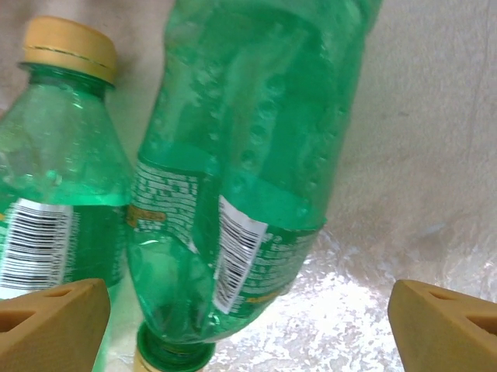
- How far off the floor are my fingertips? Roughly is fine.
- 3 cm
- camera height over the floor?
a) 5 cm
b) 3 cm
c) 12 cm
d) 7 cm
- c
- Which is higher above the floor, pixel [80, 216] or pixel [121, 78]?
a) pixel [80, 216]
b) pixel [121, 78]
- a
